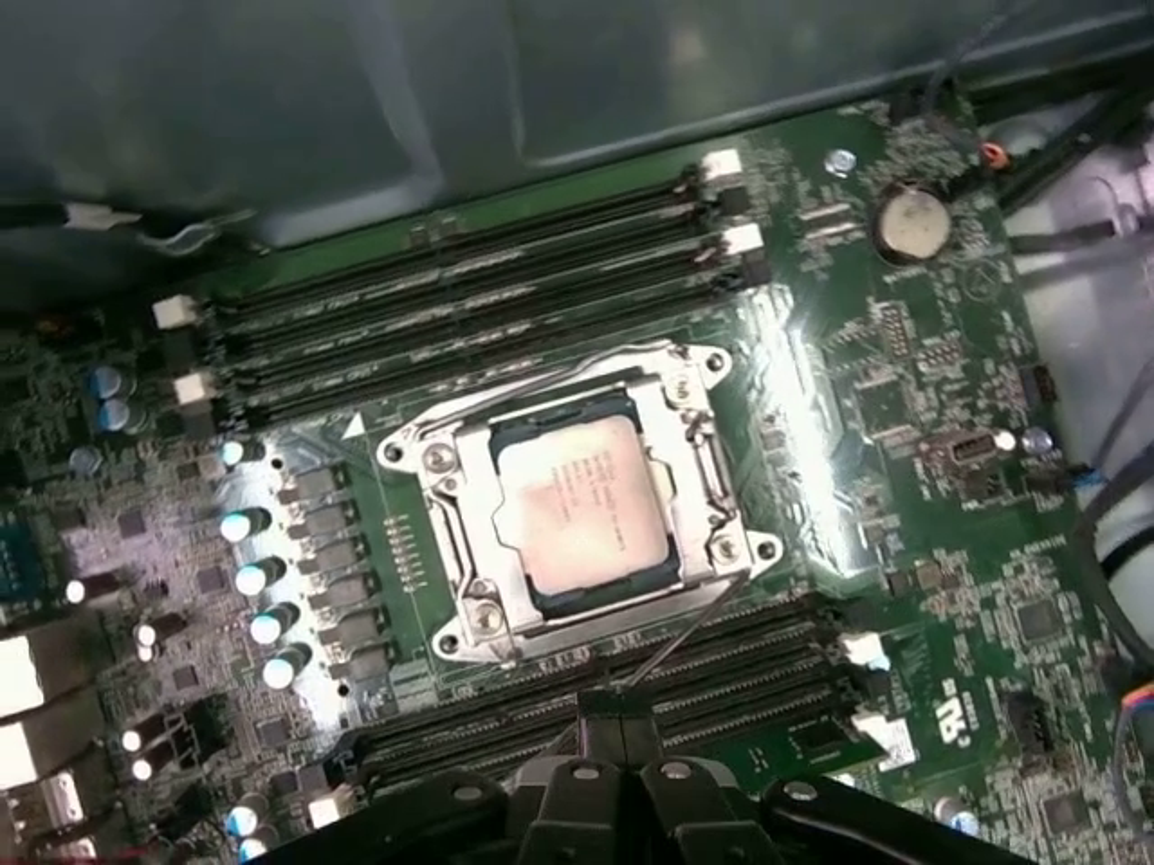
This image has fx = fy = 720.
the chip at column 583, row 518 how wide
A: 3 centimetres
B: 4 centimetres
Answer: B
Estimate the true distance between the chip at column 583, row 518 and the green circuit board at column 875, row 364.
A: 6 centimetres
B: 10 centimetres
Answer: B
How far from the camera would you say the chip at column 583, row 518 is?
A: 30 centimetres
B: 13 centimetres
C: 19 centimetres
D: 8 centimetres
Answer: C
Looking at this photo, what's the depth of the green circuit board at column 875, row 364?
A: 4 centimetres
B: 7 centimetres
C: 21 centimetres
D: 12 centimetres
Answer: C
